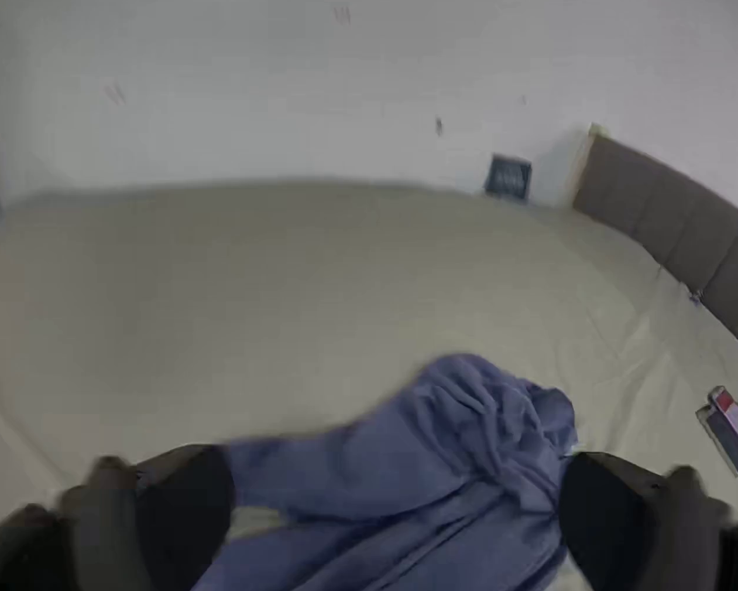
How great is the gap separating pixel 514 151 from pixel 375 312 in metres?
0.88

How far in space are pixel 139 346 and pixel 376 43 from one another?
937 millimetres

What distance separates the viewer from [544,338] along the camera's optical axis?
1.656 feet

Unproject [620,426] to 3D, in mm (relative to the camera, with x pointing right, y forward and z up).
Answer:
(350, 352, -185)

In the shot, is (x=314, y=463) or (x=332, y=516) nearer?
(x=332, y=516)

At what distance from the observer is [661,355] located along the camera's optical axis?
18.37 inches

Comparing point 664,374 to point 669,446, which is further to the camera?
point 664,374

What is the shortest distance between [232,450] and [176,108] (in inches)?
36.96

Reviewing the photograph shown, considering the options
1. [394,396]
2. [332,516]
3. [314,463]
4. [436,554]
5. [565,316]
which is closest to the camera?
[436,554]

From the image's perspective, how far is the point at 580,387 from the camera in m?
0.41

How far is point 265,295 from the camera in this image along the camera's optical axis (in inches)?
22.03

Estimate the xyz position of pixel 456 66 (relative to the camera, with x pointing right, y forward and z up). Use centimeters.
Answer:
(25.3, 84.1, 70.6)

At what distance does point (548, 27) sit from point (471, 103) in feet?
1.41

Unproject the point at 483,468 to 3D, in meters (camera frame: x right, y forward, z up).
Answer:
(0.108, 0.280, -0.168)

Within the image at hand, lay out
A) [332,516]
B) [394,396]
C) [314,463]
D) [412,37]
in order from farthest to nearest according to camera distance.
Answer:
[412,37] > [394,396] > [314,463] > [332,516]

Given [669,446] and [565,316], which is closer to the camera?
[669,446]

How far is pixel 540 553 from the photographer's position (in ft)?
0.71

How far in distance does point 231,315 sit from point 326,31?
80.2 cm

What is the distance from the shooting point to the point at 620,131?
39.83 inches

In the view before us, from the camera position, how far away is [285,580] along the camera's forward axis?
209 mm

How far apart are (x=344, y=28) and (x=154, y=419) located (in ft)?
3.26

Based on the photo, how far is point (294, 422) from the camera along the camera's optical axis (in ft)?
1.17

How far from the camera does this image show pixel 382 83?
2.778ft
